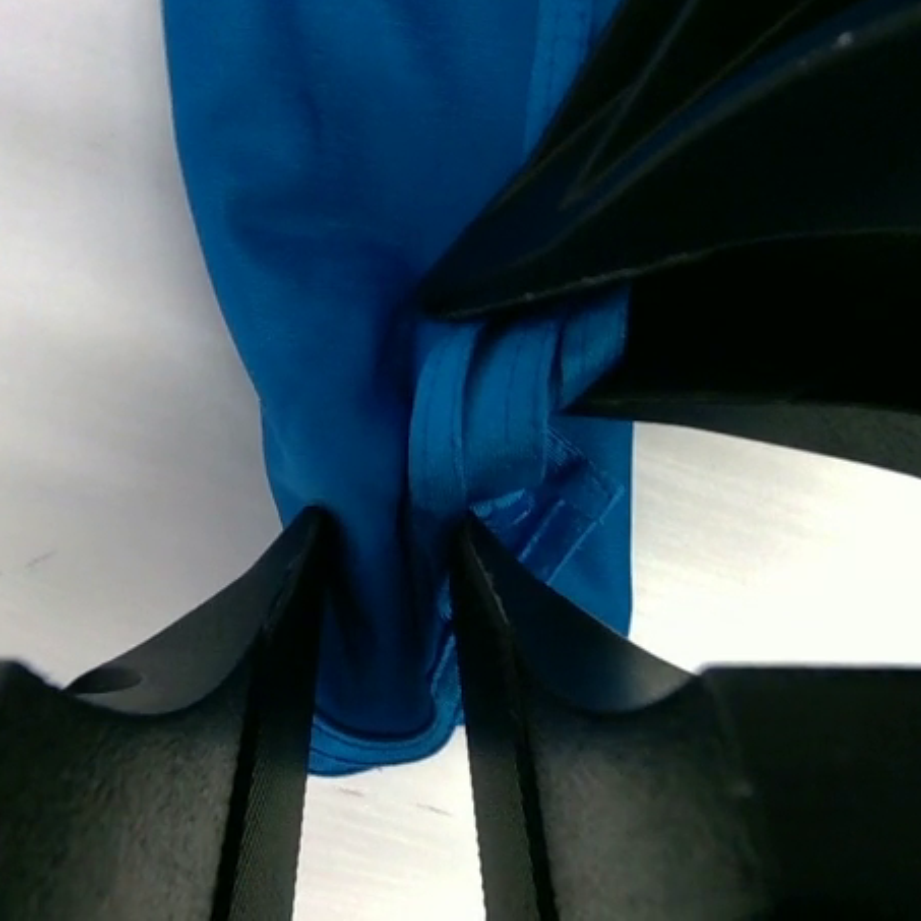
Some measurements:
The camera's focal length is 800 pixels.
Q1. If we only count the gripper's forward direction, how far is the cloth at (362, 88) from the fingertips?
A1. Around 48 mm to go.

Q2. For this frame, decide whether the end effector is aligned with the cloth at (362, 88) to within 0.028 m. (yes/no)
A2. No

